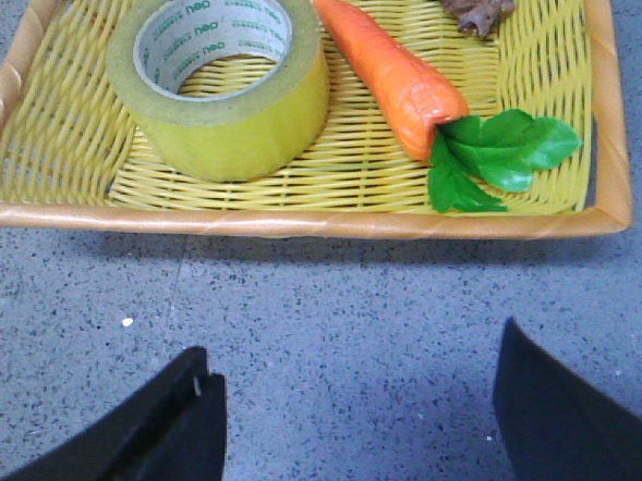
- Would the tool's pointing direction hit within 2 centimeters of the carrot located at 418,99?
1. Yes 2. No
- 2. No
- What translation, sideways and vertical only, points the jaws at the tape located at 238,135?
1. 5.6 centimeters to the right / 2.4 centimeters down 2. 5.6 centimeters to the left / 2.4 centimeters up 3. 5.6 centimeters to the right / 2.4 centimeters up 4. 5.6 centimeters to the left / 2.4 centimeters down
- 2. 5.6 centimeters to the left / 2.4 centimeters up
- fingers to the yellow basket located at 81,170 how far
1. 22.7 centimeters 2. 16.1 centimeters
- 1. 22.7 centimeters
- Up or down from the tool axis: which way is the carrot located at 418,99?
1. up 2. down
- 1. up
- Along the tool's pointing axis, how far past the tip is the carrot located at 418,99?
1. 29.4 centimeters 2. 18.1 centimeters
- 2. 18.1 centimeters
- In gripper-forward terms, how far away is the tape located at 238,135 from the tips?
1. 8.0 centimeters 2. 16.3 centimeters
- 2. 16.3 centimeters
